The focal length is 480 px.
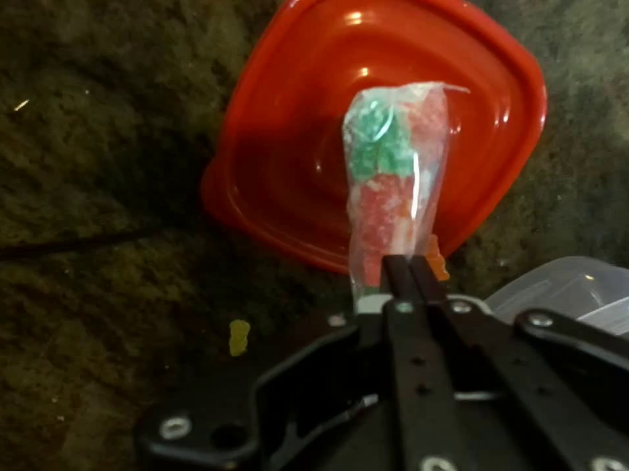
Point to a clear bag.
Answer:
(384, 163)

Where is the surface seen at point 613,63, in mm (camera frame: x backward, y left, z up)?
(-248, -154, 88)

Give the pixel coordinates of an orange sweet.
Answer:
(437, 259)

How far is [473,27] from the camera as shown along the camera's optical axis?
224mm

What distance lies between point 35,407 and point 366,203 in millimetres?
338

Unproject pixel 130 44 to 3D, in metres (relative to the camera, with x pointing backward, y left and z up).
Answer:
(-0.237, 0.091, 0.094)

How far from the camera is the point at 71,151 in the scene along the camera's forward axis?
0.264m

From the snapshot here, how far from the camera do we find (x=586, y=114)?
262 millimetres

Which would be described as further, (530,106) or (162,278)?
(162,278)

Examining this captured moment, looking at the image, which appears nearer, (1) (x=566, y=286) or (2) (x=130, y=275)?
(1) (x=566, y=286)

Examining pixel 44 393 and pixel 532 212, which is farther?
pixel 44 393

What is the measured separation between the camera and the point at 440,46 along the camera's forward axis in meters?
0.232

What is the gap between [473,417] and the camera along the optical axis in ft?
0.293

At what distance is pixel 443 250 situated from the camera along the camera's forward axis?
0.290m

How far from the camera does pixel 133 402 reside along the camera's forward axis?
371 mm

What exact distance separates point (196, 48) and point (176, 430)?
0.666 feet

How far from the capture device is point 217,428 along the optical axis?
3.39 inches

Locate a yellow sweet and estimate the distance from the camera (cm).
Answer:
[238,336], 33.4 cm

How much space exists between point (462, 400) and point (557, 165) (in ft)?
0.738

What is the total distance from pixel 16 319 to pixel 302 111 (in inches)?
9.55
